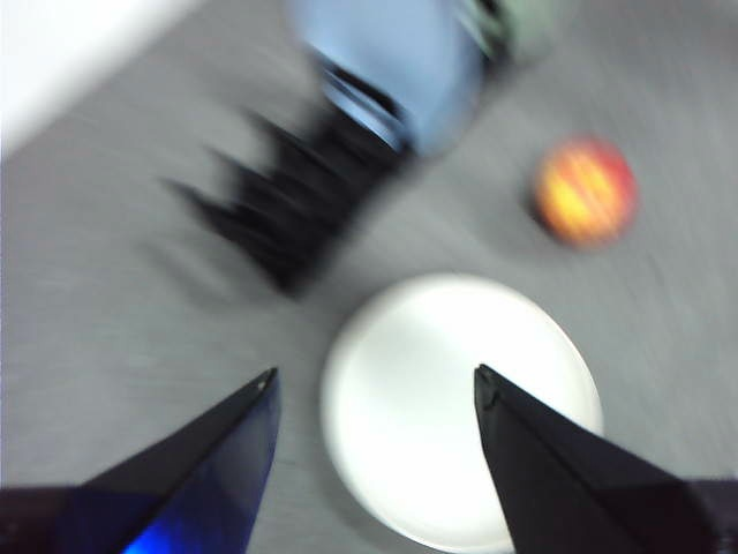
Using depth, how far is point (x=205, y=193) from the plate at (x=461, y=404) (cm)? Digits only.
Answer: 35.3
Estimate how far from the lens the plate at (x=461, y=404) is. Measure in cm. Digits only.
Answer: 42.5
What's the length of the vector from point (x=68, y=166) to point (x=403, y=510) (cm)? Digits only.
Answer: 54.0
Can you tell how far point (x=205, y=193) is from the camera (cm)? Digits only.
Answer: 57.1
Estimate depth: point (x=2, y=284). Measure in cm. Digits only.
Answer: 55.9
